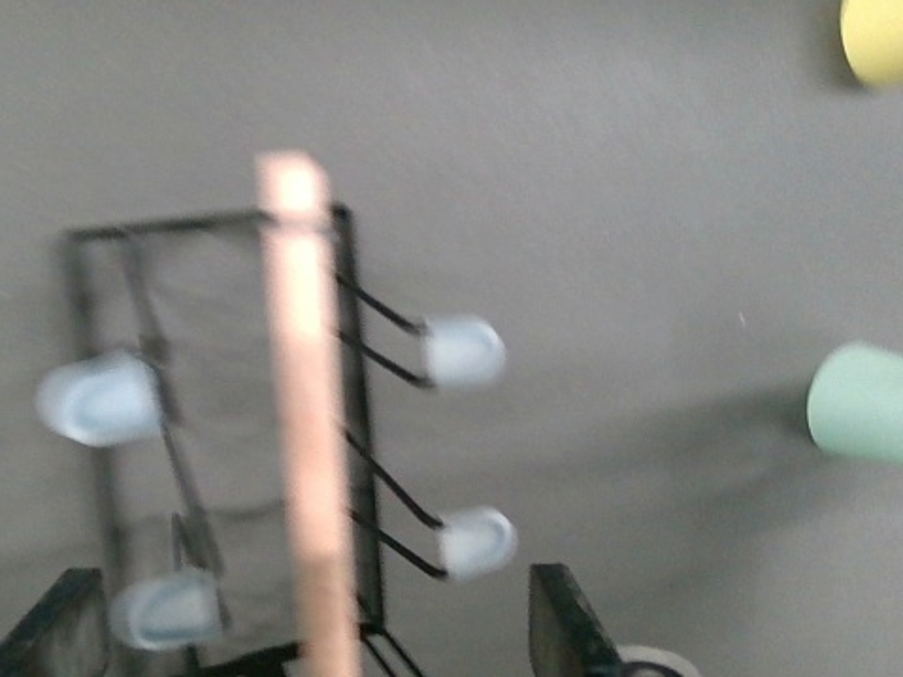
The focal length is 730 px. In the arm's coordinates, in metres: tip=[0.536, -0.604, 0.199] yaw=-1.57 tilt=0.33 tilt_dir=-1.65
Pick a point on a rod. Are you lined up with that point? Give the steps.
Rod: at (310, 442)
Going straight down, the gripper lands at: (209, 423)
Gap right in the picture ≈ 0.015 m
Gap up in the picture ≈ 0.022 m, after correcting for the viewing angle (in raw pixels, the point is below the landing spot)
Picture right, in the arm's axes = (cos(yaw), sin(yaw)) = (cos(-1.57), sin(-1.57)) = (0.001, -1.000)
Picture up, in the arm's axes = (-sin(yaw), cos(yaw)) = (1.000, 0.001)
Move = gap right * picture right + gap up * picture up = 0.015 * (0.001, -1.000) + 0.022 * (1.000, 0.001) = (0.022, -0.015) m
Target = tip + move = (0.536, -0.604) + (0.022, -0.015) = (0.558, -0.619) m
Distance to move = sqrt(0.022^2 + (-0.015)^2) = 0.027 m
Lined up (within 0.02 m)? 0.027 >= 0.02, so no
